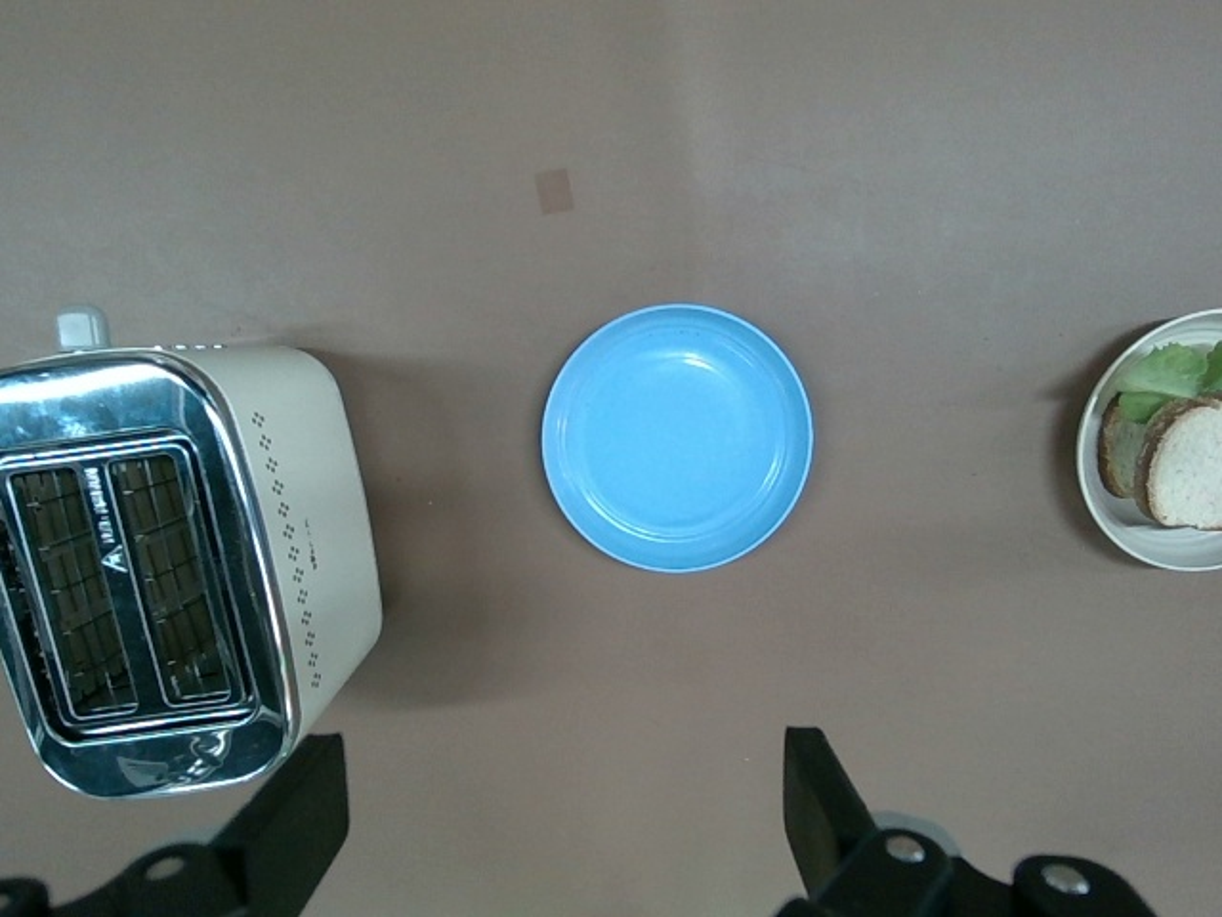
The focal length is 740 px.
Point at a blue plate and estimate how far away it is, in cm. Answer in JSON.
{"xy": [676, 415], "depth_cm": 55.2}
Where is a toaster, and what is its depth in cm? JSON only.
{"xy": [193, 600], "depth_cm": 41.7}
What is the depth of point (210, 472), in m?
0.382
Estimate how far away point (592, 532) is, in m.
0.556
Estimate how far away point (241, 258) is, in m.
0.537
